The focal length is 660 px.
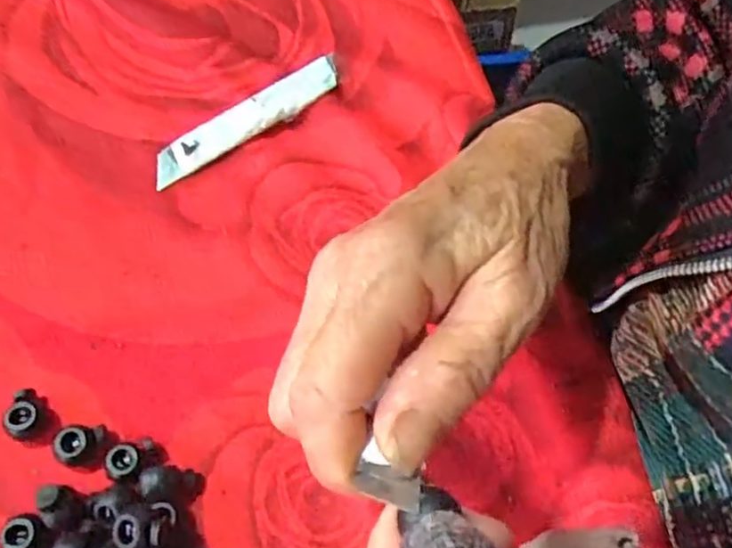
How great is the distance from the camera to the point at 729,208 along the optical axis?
21.1 centimetres

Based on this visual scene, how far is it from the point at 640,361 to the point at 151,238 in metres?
0.211

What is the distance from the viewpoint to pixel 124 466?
24.9cm

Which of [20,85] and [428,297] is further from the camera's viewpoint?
[20,85]

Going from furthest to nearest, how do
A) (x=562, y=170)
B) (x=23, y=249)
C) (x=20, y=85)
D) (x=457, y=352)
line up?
(x=20, y=85) > (x=23, y=249) > (x=562, y=170) > (x=457, y=352)

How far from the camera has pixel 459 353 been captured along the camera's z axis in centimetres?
16.8

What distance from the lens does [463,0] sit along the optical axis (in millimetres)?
977

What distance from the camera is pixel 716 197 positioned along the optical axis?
0.724 ft

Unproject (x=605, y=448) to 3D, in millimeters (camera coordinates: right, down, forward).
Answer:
(94, 68, 256)

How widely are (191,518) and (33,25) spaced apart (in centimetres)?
26.4

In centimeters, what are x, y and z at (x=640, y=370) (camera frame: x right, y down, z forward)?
(10.5, 3.7, 25.0)

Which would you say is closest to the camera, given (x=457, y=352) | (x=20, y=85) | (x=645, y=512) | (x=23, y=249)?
(x=457, y=352)

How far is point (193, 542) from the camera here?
0.235 m

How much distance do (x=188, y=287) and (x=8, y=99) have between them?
139 mm

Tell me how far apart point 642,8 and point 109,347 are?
266 mm

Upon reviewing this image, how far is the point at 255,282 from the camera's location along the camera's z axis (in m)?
0.286

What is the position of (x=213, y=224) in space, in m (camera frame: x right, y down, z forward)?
(-0.069, -0.022, 0.299)

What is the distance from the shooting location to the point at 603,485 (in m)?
0.248

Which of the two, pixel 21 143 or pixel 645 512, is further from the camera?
pixel 21 143

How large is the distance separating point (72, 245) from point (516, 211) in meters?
0.204

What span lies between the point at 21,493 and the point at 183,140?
0.164m

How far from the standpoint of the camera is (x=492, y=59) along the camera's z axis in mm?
678
